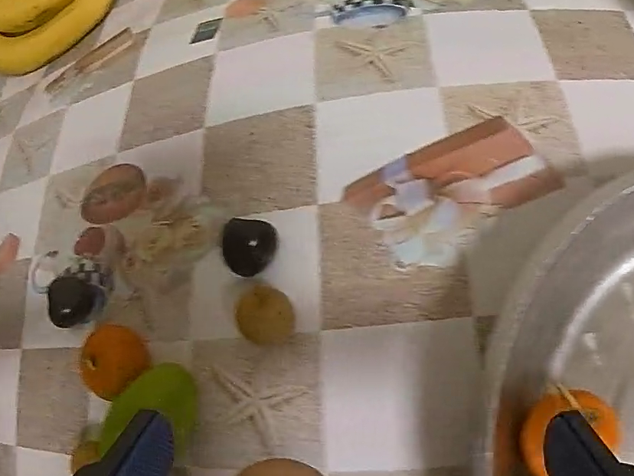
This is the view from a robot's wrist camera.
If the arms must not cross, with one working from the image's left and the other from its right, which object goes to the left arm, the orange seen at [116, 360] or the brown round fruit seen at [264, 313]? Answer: The orange.
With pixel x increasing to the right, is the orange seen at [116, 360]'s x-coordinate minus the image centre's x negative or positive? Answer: Negative.
